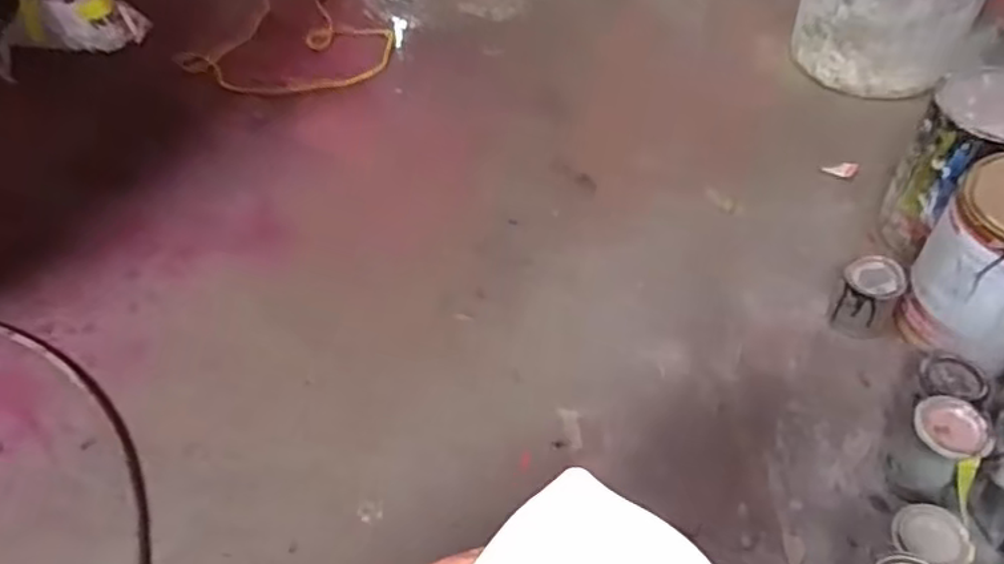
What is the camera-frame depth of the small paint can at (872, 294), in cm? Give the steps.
Edge pixels: (882, 254), (856, 335)
Physical size across the line of sight ≈ 10.7 cm
Size in the image = √((882 − 856)² + (335 − 254)²) = 85 px
Focal length ≈ 760 px
Distance = focal length × physical size ÷ size in the image = 760 × 10.7 ÷ 85 = 95.7 cm
